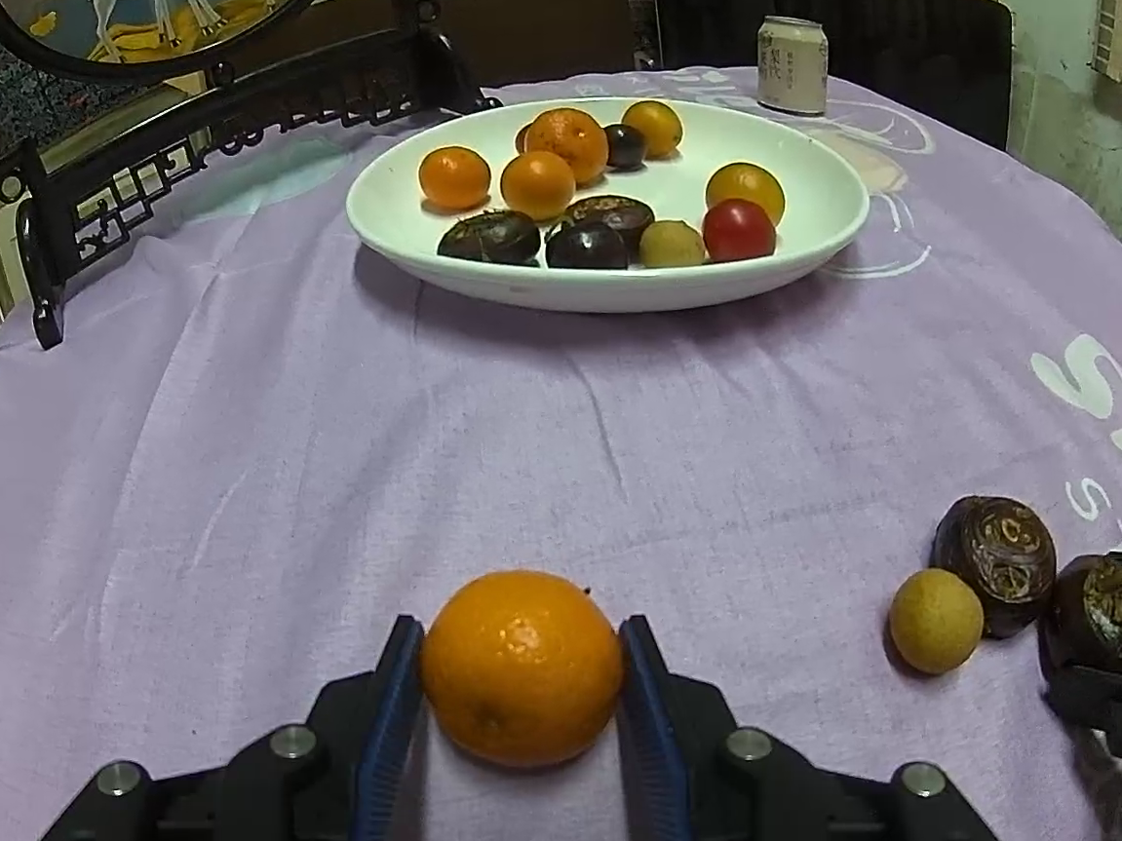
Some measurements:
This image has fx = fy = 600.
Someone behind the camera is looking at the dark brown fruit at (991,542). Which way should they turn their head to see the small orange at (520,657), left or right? left
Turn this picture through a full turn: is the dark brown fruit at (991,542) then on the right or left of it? right
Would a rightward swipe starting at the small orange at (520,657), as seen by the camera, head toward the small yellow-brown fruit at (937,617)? yes
